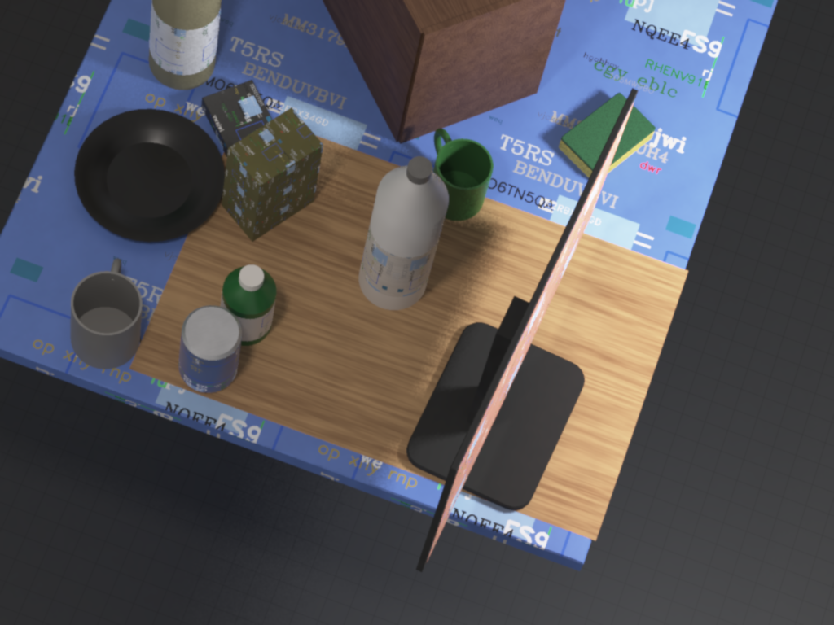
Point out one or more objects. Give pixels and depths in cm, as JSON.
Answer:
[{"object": "bottle", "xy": [250, 301], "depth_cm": 349.6}, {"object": "sponge", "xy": [597, 132], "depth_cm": 374.6}]

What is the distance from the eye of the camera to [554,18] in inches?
142.06

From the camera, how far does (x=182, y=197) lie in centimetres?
366.4

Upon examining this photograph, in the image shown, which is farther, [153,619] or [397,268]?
[153,619]

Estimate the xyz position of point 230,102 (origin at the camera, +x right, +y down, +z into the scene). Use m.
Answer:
(-0.244, -0.274, 3.705)

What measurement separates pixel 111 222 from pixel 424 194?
18.13 inches

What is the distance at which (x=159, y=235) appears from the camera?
142.65 inches

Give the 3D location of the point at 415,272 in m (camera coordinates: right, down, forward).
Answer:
(-0.002, -0.050, 3.541)

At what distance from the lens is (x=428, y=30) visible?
11.435 ft

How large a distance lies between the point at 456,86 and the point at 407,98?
2.74 inches

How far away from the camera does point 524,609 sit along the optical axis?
429.5 centimetres

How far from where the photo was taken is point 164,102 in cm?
372.4

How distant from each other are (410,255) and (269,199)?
0.208 metres

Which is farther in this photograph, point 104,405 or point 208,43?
point 104,405

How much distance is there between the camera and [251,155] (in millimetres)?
3526

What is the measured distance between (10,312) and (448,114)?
63.0 centimetres

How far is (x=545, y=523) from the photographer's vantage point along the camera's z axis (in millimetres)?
3536

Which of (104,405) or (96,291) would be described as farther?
(104,405)
